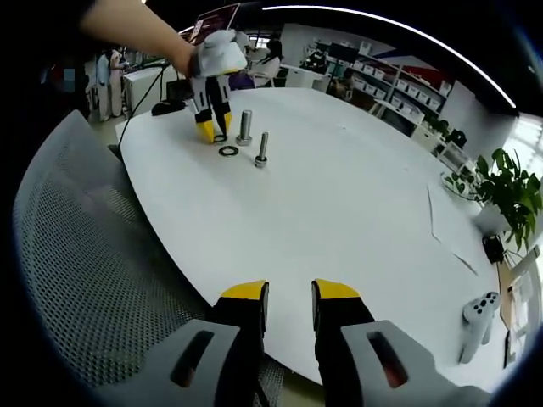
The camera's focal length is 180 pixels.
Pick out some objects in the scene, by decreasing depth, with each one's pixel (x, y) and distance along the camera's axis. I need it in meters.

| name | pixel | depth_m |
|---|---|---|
| white storage bin | [359, 84] | 3.924 |
| white storage bin | [401, 85] | 3.167 |
| silver metal bolt | [244, 138] | 0.328 |
| black metal washer | [226, 151] | 0.312 |
| silver metal bolt | [260, 160] | 0.287 |

